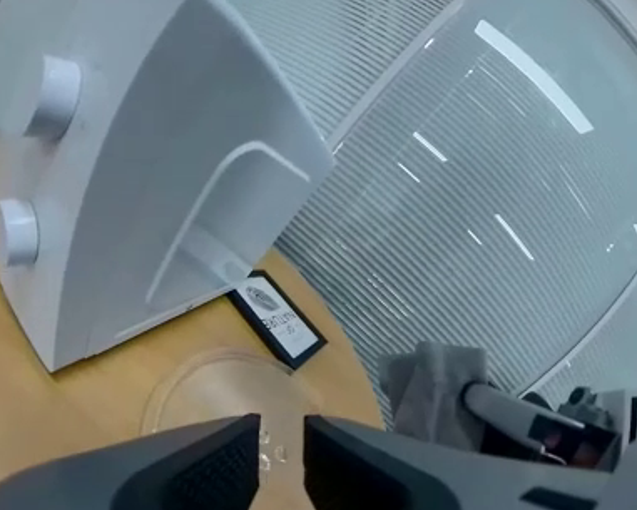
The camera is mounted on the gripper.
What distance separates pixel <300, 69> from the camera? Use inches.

29.4 inches

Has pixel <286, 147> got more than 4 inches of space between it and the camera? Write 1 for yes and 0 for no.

1

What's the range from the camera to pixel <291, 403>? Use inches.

10.7 inches

